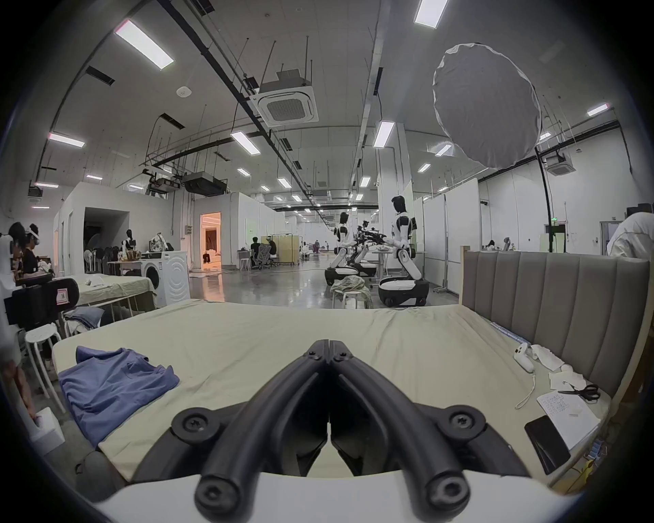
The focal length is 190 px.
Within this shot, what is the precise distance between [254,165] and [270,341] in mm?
9133

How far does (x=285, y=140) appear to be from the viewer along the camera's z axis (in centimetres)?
661.9

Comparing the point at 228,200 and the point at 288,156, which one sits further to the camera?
the point at 288,156

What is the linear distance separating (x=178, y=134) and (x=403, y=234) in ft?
25.327

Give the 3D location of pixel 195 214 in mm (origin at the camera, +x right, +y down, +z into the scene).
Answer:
(-5536, -1973, 6774)

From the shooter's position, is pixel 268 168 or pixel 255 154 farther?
pixel 268 168

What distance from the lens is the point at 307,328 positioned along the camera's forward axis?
0.857 m

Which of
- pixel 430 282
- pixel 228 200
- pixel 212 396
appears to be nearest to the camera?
pixel 212 396

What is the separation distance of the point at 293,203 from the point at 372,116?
16.080ft

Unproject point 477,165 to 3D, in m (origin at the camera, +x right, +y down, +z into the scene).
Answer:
(6.704, -4.282, 6.219)

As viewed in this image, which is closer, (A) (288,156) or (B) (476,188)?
(B) (476,188)

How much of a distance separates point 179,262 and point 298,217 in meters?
6.268

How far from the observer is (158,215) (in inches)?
210.94

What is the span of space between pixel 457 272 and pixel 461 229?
701mm

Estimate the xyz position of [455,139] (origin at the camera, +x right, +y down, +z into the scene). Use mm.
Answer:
(915, -873, 1002)

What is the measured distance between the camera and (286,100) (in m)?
2.393

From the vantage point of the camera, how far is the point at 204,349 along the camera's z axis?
57.6cm

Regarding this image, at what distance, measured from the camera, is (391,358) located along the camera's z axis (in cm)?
56.7

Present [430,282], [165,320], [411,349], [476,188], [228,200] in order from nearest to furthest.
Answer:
[411,349], [165,320], [476,188], [430,282], [228,200]

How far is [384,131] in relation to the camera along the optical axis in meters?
3.597

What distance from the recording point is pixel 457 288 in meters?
2.741

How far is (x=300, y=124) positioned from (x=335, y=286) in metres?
6.460

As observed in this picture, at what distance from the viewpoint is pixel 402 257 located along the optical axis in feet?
8.509
